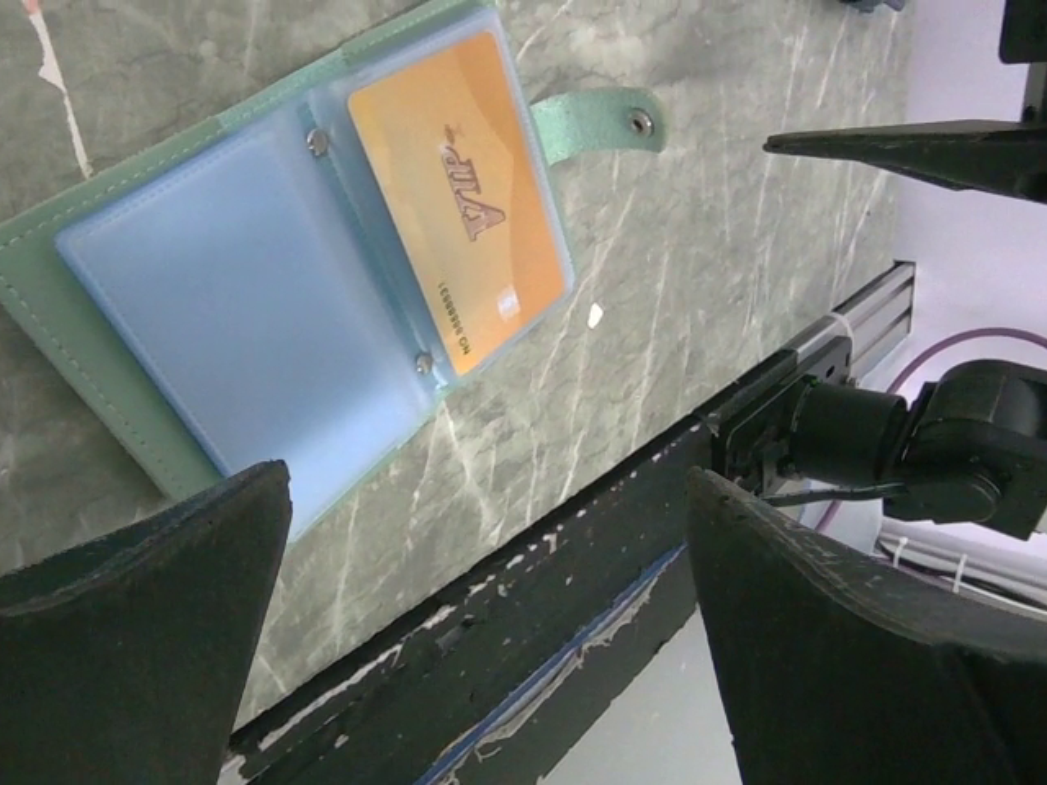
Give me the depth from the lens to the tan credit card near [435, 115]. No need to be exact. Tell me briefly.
Looks like 19 centimetres.
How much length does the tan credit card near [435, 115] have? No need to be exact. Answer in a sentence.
It's about 8 centimetres long.
